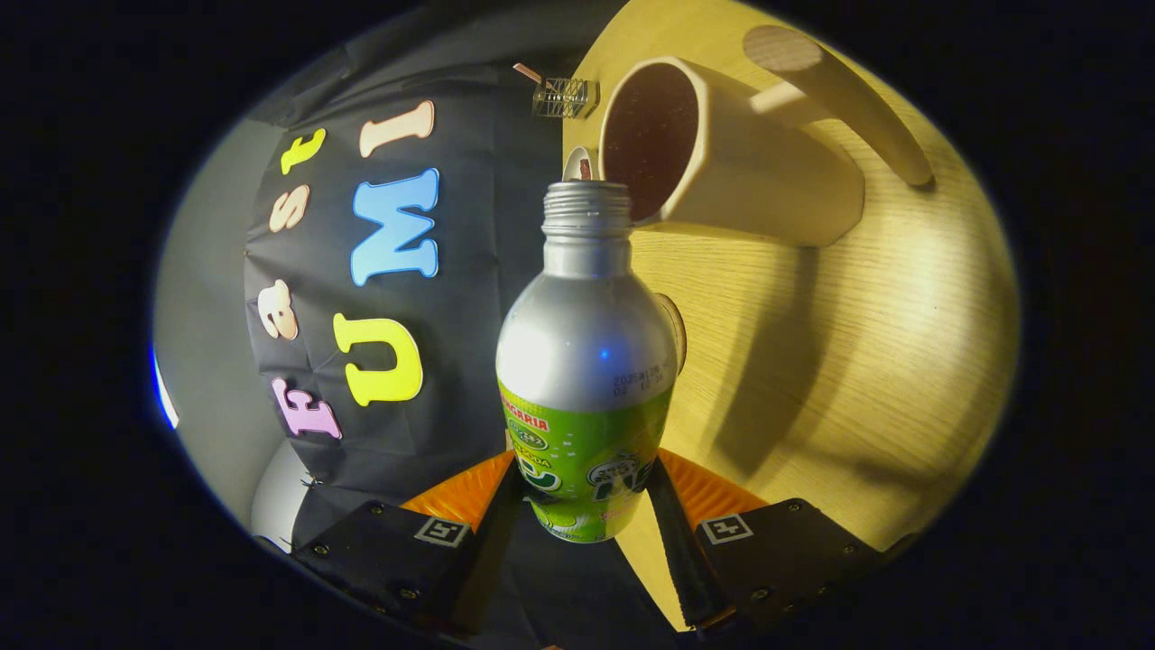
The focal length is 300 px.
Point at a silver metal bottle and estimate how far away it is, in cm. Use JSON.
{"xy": [586, 343], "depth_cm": 7.8}
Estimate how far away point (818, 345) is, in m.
0.124
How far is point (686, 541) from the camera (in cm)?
6.6
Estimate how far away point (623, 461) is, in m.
0.097
